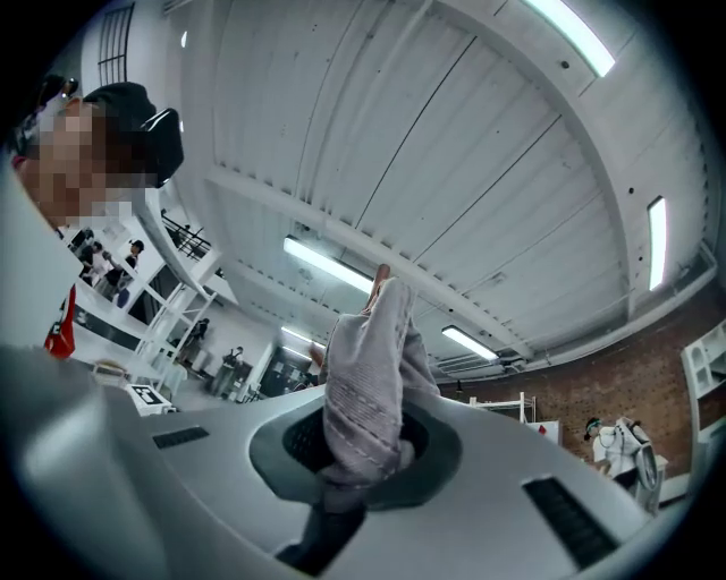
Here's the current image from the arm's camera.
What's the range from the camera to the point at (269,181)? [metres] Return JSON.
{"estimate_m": 1.52}
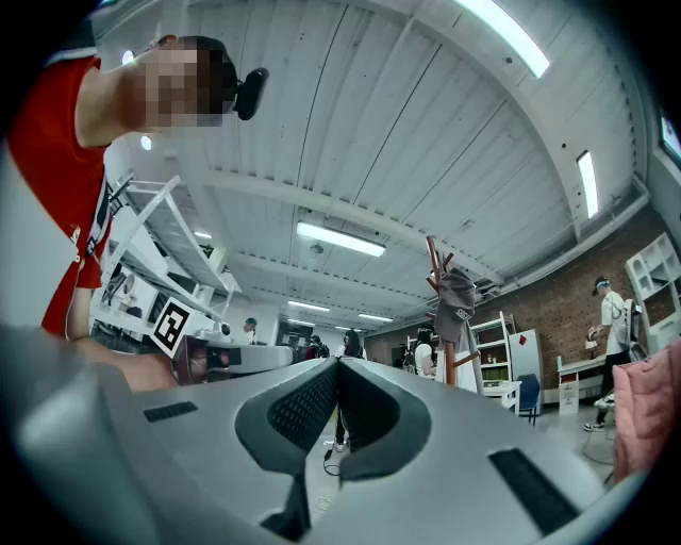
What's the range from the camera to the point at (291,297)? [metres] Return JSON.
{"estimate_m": 4.70}
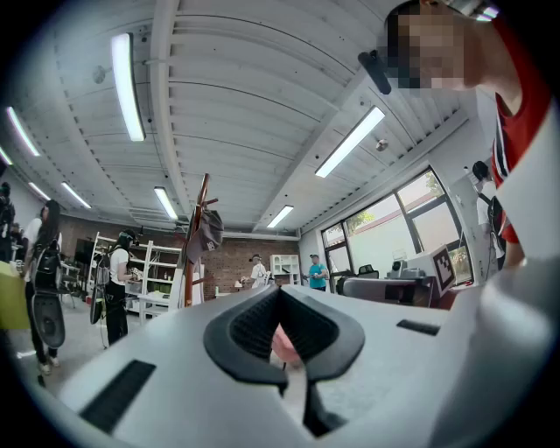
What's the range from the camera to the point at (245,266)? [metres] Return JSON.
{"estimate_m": 3.82}
